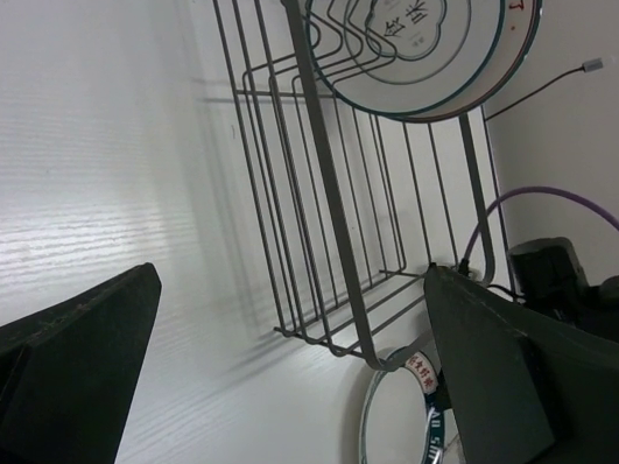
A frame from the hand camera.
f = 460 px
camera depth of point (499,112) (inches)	40.9
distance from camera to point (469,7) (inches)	15.6
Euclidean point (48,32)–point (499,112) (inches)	38.9
